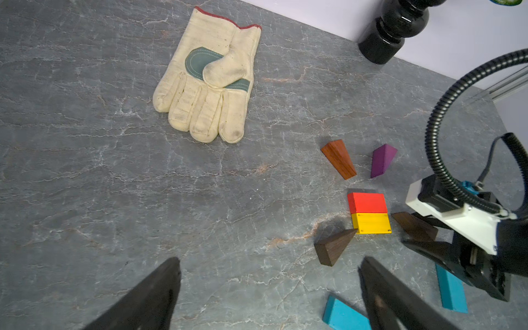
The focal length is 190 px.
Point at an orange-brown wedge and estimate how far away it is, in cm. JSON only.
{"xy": [338, 159], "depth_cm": 30.3}
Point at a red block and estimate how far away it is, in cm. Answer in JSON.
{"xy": [367, 202], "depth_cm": 29.5}
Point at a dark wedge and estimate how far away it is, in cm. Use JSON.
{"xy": [334, 247], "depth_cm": 24.1}
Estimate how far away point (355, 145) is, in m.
0.351
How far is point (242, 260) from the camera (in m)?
0.236
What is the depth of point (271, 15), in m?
0.418
